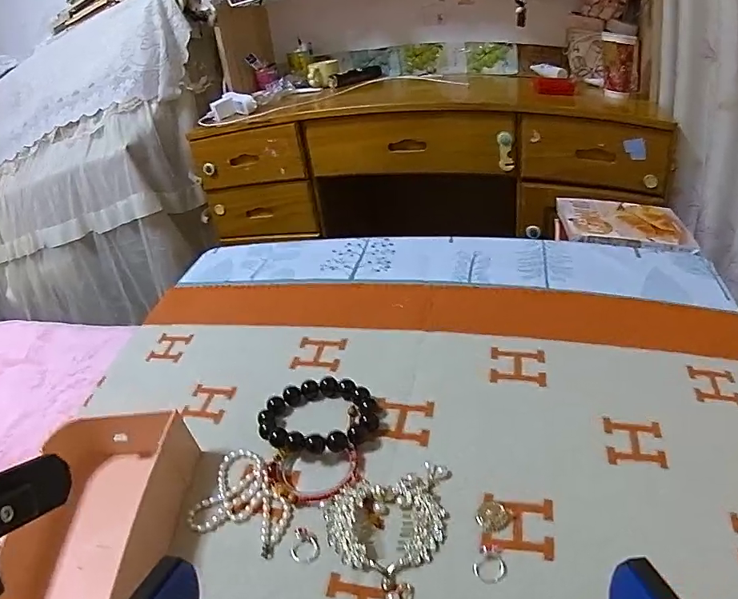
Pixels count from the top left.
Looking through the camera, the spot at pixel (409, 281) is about 517 mm away.
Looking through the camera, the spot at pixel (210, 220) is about 1373 mm away.
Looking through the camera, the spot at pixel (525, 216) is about 1093 mm away.
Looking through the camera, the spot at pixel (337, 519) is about 289 mm away.
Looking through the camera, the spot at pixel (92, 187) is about 1274 mm away.
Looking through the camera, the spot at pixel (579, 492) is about 276 mm away.
